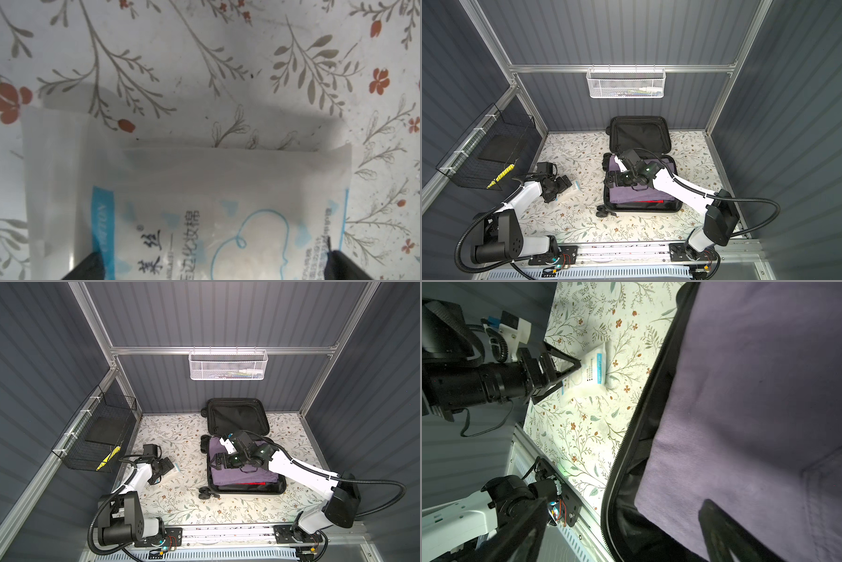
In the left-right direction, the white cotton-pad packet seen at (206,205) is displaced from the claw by 0.1 inches to the left.
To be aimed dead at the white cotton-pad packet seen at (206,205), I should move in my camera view up.
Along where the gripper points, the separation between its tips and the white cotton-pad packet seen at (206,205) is 0.6 inches.
